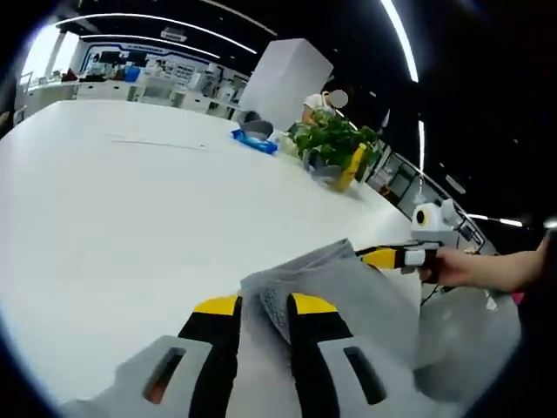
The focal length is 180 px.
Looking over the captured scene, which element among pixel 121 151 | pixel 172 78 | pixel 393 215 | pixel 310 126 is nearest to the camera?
pixel 121 151

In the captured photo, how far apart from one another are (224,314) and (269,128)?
62.1 centimetres

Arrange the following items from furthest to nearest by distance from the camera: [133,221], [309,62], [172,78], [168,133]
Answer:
1. [309,62]
2. [172,78]
3. [168,133]
4. [133,221]

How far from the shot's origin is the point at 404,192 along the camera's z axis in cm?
516.6

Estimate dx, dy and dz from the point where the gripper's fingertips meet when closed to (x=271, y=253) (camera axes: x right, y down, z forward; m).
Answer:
(0.002, -0.002, 0.084)

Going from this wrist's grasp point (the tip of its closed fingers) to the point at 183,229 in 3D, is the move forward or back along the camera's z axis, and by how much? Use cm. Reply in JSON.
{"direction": "forward", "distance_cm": 5.2}

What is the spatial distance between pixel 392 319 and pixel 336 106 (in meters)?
1.724

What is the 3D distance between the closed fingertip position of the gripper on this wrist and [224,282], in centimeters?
4.7

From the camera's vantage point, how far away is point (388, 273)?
0.990 ft

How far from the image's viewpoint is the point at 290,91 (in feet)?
9.414

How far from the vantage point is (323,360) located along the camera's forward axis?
47mm

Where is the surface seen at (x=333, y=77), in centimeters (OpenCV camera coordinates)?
(143.6, -312.0, 325.1)

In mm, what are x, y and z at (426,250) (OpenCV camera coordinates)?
(221, 55, 188)

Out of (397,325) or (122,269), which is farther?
(397,325)

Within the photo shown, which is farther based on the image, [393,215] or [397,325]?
[393,215]

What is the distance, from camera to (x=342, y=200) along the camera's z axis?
0.569 m

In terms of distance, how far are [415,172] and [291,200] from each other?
678.2cm

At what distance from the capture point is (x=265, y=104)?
2872mm

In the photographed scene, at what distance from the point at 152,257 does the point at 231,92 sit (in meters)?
3.784

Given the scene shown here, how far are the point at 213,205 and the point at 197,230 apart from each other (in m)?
0.057

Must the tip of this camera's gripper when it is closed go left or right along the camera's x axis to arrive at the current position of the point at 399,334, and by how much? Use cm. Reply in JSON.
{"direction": "right", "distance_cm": 16.9}

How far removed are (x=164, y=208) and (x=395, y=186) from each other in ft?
22.914

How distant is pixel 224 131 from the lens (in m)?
0.652

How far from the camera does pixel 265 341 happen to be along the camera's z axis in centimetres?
11.5

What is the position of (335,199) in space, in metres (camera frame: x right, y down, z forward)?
(0.193, -0.036, 0.537)

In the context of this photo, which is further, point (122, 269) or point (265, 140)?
point (265, 140)

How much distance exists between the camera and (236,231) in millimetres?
216
